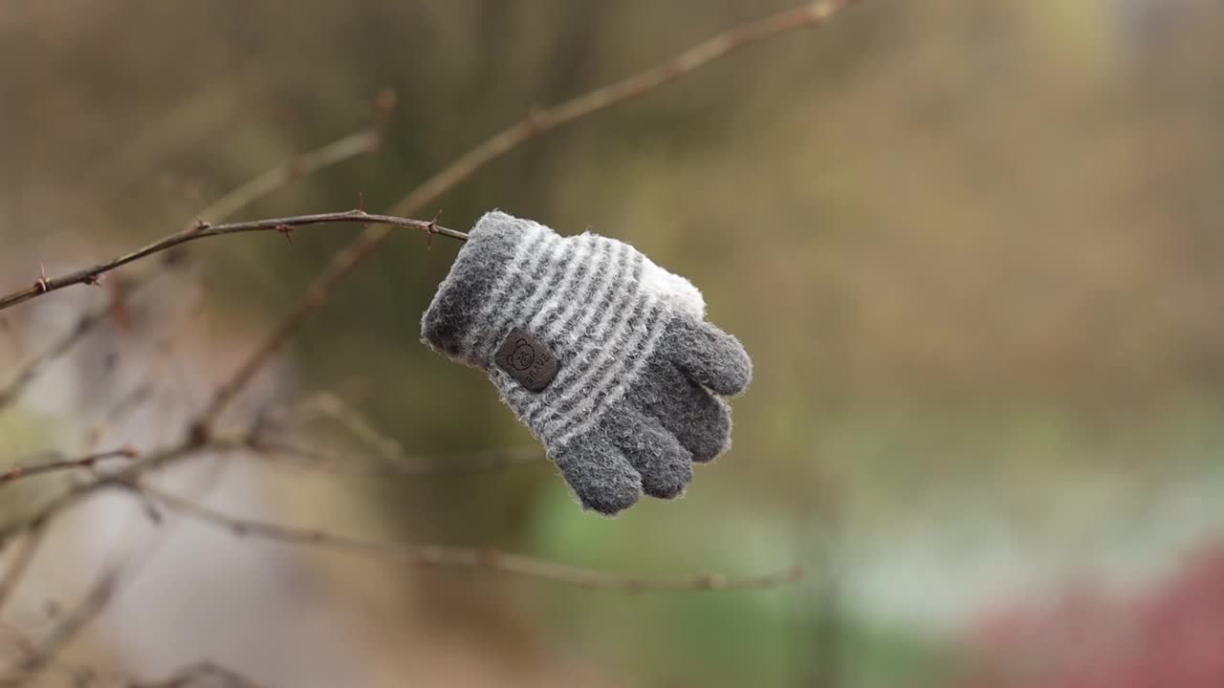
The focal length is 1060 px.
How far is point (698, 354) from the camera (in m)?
0.417
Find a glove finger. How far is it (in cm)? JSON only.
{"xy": [687, 410], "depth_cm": 43.1}
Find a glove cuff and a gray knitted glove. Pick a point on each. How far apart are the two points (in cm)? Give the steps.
Glove cuff: pixel (480, 287), depth: about 41.6 cm
Gray knitted glove: pixel (593, 356), depth: about 42.0 cm
Difference across the image: about 5.2 cm
Depth difference = 42.0 - 41.6 = 0.4 cm
Total distance = sqrt(difference across the image^2 + depth difference^2) = sqrt(5.2^2 + 0.4^2) = 5.2 cm
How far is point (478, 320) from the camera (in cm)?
41.9
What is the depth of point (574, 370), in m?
0.419
